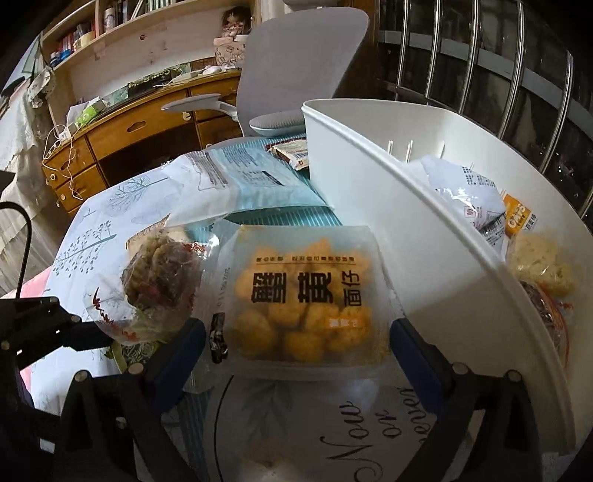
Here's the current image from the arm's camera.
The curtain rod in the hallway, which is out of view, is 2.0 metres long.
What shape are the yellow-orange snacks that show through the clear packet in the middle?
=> Round, like small balls
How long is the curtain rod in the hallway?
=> The curtain rod in the hallway is 2.0 metres long.
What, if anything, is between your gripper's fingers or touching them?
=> A clear packet of round yellow-orange snacks is between your gripper's fingers.
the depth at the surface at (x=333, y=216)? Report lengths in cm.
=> Roughly 20.4 cm
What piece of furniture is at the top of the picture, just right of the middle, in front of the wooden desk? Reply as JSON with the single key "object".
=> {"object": "grey chair"}
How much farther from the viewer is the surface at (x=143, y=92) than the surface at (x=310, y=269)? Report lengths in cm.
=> Roughly 56.1 cm
